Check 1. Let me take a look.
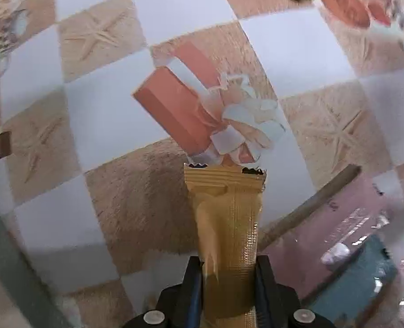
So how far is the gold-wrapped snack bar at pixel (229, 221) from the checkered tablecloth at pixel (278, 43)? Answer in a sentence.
The distance of the gold-wrapped snack bar at pixel (229, 221) from the checkered tablecloth at pixel (278, 43) is about 13.0 centimeters.
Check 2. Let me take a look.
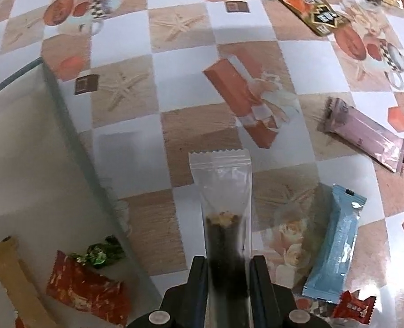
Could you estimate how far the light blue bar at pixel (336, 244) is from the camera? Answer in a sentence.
The camera sees the light blue bar at pixel (336, 244) at a depth of 20.0 centimeters.
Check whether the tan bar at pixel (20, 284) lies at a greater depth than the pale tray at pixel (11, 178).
no
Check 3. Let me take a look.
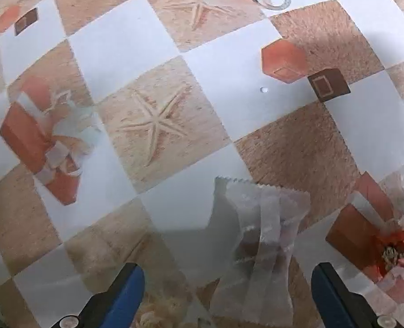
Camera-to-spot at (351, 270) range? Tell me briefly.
The depth of the spot at (351, 270) is 14.6 centimeters.
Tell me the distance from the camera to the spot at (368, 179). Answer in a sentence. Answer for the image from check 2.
The spot at (368, 179) appears at a camera distance of 22.9 centimeters.
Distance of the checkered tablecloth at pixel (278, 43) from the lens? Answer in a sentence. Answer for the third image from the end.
The distance between the camera and the checkered tablecloth at pixel (278, 43) comes out to 17.0 centimeters.
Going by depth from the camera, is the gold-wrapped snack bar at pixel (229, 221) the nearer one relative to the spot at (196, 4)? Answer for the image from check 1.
yes
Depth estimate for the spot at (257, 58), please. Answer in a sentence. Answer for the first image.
The camera is separated from the spot at (257, 58) by 16.8 centimeters.
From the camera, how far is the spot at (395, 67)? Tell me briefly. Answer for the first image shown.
The spot at (395, 67) is at a depth of 16.6 centimeters.
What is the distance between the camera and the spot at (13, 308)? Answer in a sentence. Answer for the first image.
From the look of it, the spot at (13, 308) is 14.2 centimeters from the camera.
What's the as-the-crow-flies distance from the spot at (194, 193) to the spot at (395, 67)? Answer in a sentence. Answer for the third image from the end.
Taking depth into account, the spot at (194, 193) and the spot at (395, 67) are 18.6 centimeters apart.
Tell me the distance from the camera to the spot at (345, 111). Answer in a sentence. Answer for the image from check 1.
The distance between the camera and the spot at (345, 111) comes out to 16.1 centimeters.
